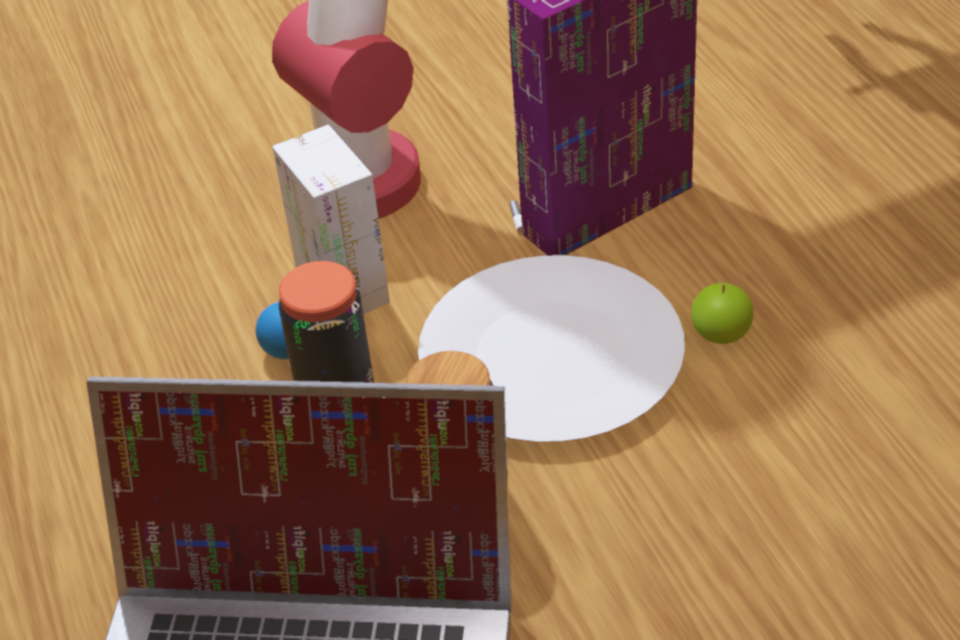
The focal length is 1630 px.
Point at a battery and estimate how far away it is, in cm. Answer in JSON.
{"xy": [516, 215], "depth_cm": 173.1}
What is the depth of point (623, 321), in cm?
160.7
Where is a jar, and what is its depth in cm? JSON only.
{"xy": [324, 324], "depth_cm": 144.6}
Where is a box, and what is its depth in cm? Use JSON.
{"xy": [332, 210], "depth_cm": 154.7}
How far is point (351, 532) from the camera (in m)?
1.34
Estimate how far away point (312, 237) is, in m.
1.59
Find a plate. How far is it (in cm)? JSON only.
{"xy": [563, 342], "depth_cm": 159.5}
